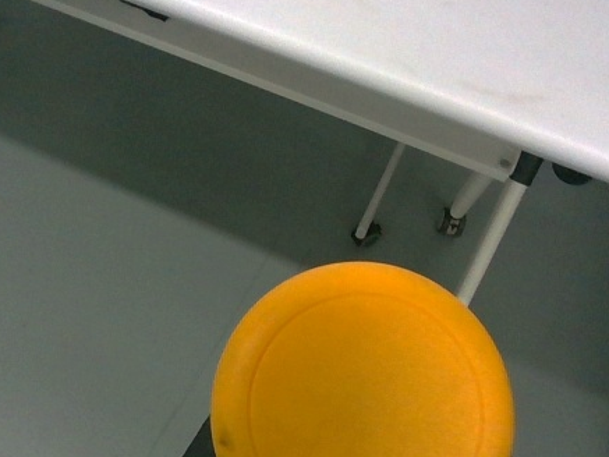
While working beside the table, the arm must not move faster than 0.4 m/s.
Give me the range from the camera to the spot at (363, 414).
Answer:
6.7 cm.
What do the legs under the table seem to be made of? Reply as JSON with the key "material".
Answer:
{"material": "metal"}
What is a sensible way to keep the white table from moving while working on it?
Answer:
Brace it or block its feet
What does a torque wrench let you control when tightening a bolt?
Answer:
How much turning force is applied
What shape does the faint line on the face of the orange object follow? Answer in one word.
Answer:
Circle
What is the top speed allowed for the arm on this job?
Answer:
0.4 m/s
